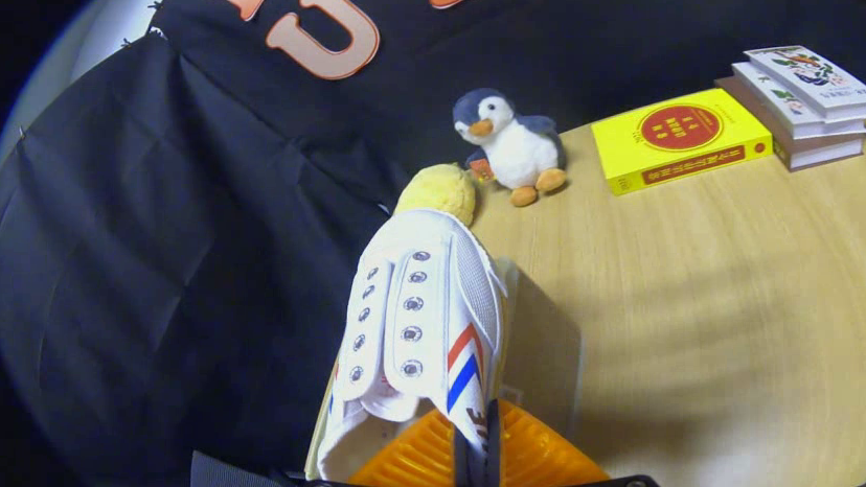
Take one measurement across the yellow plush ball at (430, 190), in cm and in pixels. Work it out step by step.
True span: about 12.8 cm
Endpoints: (406, 186), (476, 198)
Span in the image = sqrt((476 - 406)^2 + (198 - 186)^2) = 71 px
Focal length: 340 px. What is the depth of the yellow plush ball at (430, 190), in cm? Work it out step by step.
Distance from the camera = focal length * true span / span in the image = 340 * 12.8 / 71 = 61.3 cm
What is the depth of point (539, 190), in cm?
57.4
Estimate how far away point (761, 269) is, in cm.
27.5
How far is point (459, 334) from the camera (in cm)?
13.7
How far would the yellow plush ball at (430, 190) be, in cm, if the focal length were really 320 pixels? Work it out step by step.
Distance from the camera = focal length * true span / span in the image = 320 * 12.8 / 71 = 57.7 cm
